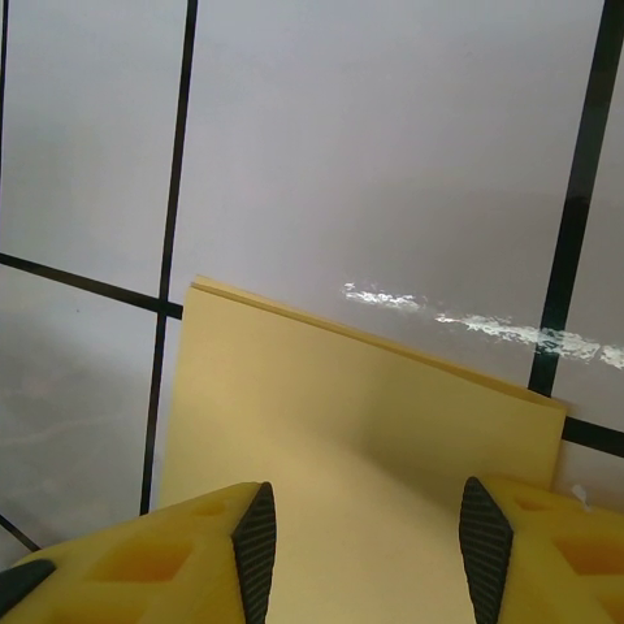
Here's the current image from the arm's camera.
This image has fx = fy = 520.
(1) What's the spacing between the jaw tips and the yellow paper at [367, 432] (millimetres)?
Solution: 16 mm
